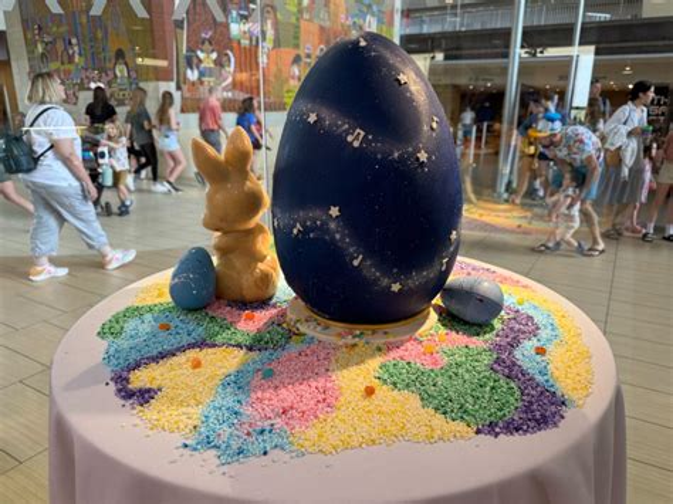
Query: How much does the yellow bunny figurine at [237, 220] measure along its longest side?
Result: 39.8 cm.
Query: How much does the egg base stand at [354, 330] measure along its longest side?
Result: 30.7 cm.
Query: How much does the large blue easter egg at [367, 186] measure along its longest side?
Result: 57.7 cm.
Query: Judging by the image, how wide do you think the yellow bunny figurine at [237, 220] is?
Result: 15.5 cm.
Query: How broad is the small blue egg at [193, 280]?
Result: 10.3 cm.
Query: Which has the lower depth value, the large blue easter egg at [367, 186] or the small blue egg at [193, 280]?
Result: The large blue easter egg.
